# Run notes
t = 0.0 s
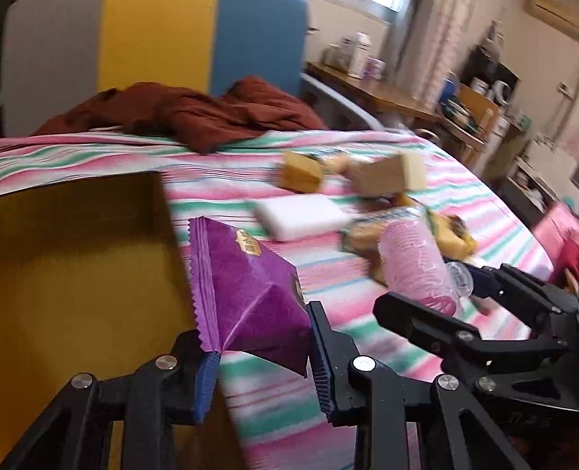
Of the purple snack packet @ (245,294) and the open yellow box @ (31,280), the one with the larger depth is the open yellow box.
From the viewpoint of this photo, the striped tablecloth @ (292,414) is 6.6 inches away.
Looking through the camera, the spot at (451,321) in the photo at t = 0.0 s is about 4.6 inches away.
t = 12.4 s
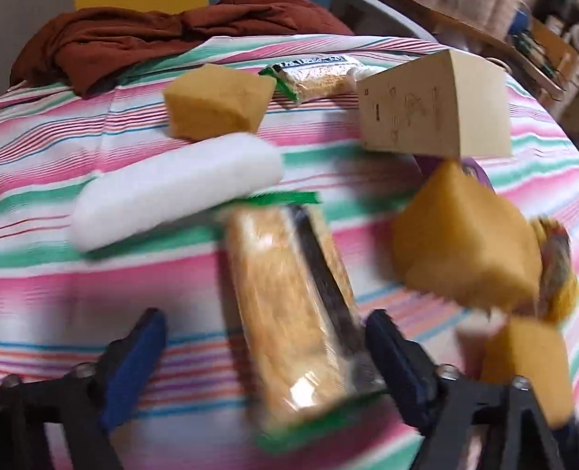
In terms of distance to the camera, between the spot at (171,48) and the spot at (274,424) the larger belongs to the spot at (171,48).
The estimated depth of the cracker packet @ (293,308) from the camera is 4.0 inches.
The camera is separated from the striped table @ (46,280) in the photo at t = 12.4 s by 4.2 inches.
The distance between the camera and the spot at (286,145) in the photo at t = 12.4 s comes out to 7.2 inches.
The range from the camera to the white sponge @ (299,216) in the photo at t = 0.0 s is 12.0 inches.
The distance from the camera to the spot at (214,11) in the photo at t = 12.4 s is 9.0 inches.
